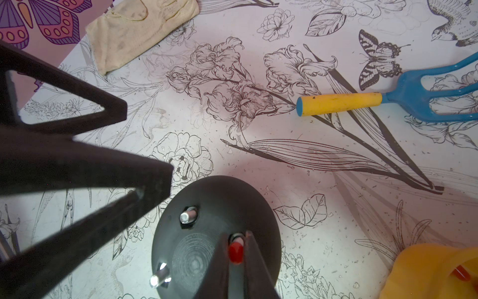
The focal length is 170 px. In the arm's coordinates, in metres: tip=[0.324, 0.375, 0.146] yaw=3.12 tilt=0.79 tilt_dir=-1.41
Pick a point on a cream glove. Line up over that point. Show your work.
Cream glove: pixel (135, 25)
Going straight down, the gripper lands at: (237, 240)
Gap right in the picture ≈ -0.224 m
Gap up in the picture ≈ 0.333 m
Picture right, in the arm's axes = (cos(yaw), sin(yaw)) = (cos(3.12), sin(3.12)) = (-1.000, 0.022)
Picture up, in the arm's axes = (-sin(yaw), cos(yaw)) = (-0.022, -1.000)
Move = gap right × picture right + gap up × picture up = -0.224 × (-1.000, 0.022) + 0.333 × (-0.022, -1.000) = (0.217, -0.338) m
New position = tip + move = (0.324, 0.375) + (0.217, -0.338) = (0.541, 0.037) m
Distance to move = √(0.217² + (-0.338)²) = 0.402 m
Lined up to begin with (within 0.02 m)? 0.402 ≥ 0.02, so no
